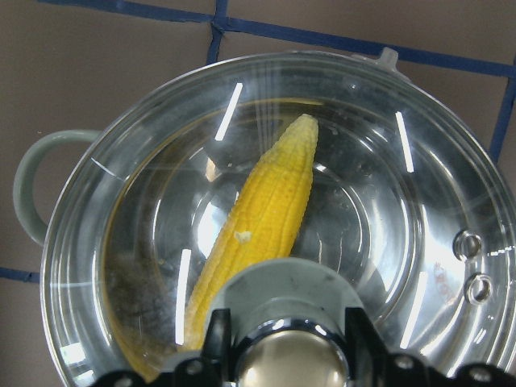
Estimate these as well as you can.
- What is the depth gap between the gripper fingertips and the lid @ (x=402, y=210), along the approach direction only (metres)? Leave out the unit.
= 0.097
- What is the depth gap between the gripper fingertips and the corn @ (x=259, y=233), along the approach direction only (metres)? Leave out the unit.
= 0.070
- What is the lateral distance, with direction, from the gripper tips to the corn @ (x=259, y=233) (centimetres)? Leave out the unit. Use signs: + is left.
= +1.3
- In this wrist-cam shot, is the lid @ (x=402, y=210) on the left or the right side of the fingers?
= right
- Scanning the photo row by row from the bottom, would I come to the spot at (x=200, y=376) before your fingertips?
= yes
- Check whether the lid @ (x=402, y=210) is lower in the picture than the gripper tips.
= no
